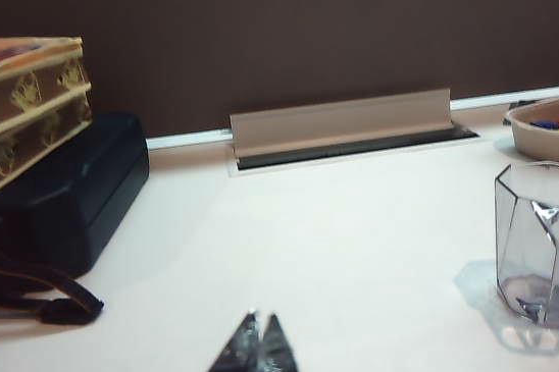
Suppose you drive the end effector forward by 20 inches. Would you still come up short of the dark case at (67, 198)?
no
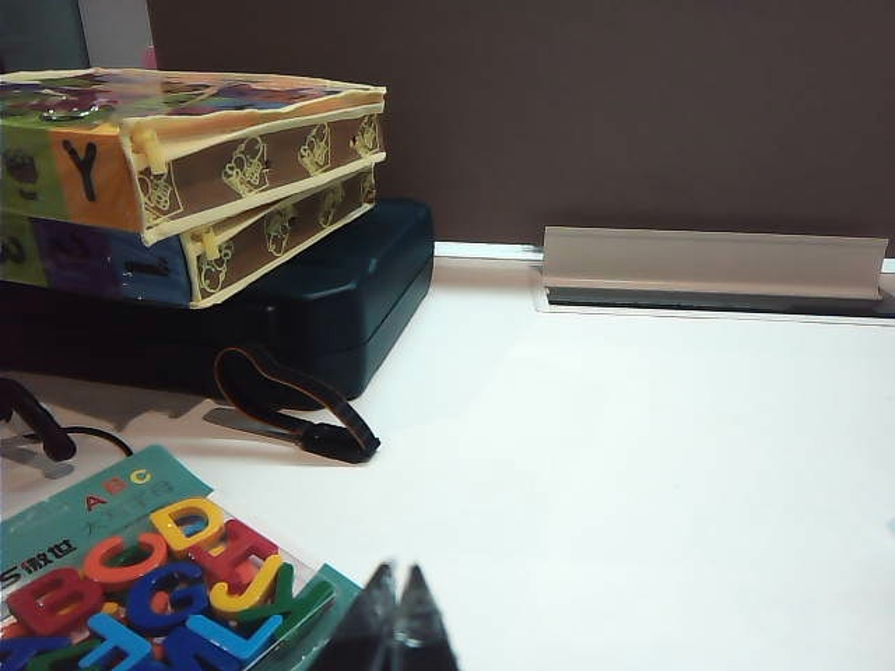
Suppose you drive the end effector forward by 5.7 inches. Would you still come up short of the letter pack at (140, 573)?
no
